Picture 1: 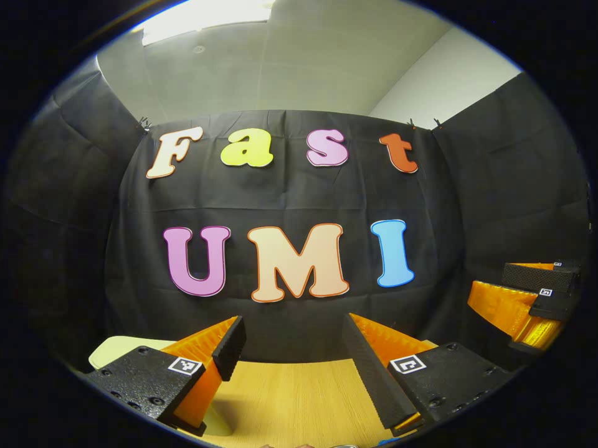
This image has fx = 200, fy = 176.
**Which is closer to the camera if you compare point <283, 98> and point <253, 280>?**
point <253, 280>

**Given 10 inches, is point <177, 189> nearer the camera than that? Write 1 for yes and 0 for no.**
0

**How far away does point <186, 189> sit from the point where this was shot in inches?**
27.3

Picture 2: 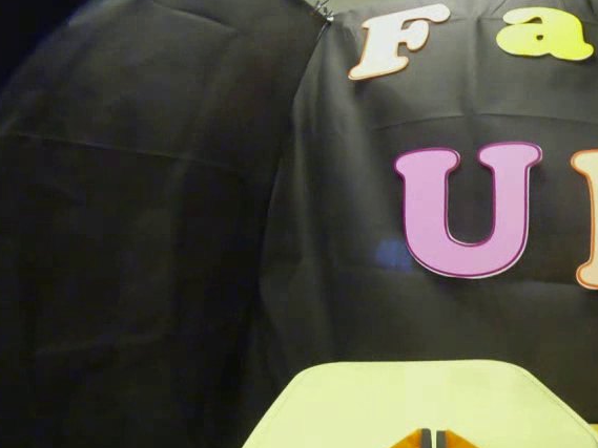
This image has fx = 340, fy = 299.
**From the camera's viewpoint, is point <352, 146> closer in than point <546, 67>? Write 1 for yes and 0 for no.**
0

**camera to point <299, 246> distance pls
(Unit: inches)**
32.5

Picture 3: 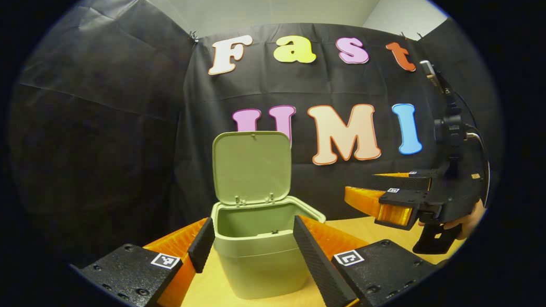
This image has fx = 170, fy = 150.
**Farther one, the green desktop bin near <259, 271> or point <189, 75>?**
point <189, 75>

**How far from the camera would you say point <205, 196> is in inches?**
32.2

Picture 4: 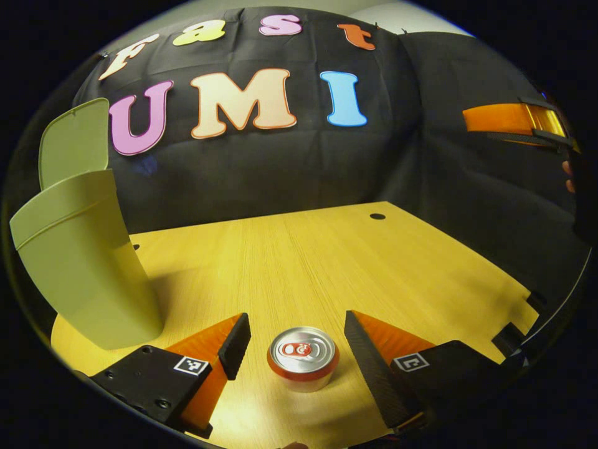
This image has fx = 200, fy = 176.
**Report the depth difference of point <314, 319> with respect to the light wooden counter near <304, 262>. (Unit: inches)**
-5.6

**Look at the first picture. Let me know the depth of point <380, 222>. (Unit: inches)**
27.0

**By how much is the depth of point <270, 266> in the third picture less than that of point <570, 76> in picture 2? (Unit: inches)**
8.0

